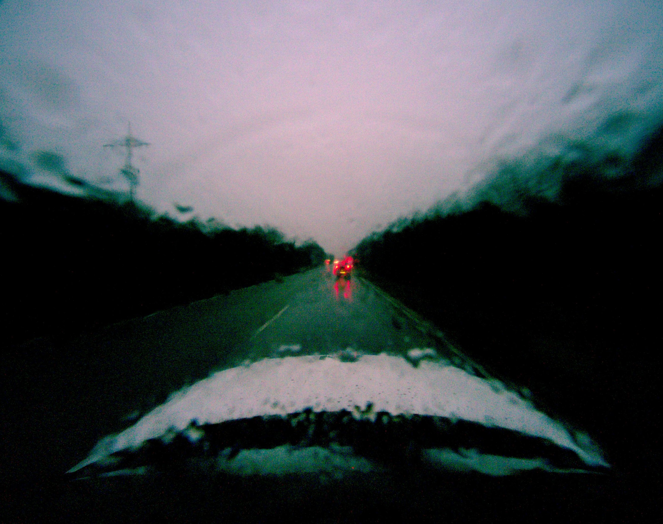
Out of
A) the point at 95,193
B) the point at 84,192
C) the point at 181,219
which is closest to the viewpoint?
the point at 84,192

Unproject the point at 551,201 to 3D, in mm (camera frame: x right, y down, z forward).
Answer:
(8221, -2224, 9466)

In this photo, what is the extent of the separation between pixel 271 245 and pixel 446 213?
2539cm

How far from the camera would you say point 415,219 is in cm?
2895

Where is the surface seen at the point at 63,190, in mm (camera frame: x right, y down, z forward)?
(-12618, -3171, 11470)

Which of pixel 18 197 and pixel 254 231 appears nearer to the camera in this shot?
pixel 18 197

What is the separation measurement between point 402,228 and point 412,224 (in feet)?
16.5

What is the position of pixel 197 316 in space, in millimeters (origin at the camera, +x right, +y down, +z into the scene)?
(-3917, 1569, 6990)

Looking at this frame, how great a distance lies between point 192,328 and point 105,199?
11063 millimetres

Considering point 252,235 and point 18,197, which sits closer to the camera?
point 18,197

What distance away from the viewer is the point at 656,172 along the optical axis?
241 inches

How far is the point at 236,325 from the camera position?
6160mm

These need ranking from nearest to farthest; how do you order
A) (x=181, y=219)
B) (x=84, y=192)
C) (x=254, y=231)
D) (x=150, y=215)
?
(x=84, y=192) → (x=150, y=215) → (x=181, y=219) → (x=254, y=231)

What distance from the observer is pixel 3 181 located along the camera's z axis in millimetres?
8176

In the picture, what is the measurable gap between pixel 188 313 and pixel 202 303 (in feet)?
7.18

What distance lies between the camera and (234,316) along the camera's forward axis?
7.11 m

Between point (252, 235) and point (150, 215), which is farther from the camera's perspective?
point (252, 235)

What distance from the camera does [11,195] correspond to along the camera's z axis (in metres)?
7.86

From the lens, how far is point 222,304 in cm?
916

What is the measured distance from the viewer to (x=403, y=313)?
307 inches

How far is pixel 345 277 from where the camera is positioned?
24368mm

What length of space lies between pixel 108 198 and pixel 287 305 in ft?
36.6

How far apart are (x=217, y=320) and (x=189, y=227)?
14.2 metres
